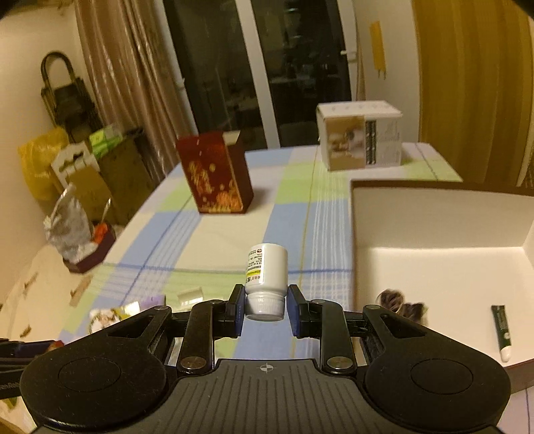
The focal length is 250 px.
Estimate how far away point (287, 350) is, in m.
0.270
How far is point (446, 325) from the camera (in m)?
0.235
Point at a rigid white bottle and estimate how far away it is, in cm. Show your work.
Position in the image: (266, 269)
Edge pixels: (261, 321), (271, 243)
Apparent size = sqrt((271 - 261)^2 + (321 - 243)^2) = 79 px
Real size ≈ 4.7 cm
Distance = focal length * real size / apparent size = 250 * 4.7 / 79 = 14.9 cm
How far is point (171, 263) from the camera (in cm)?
42.9
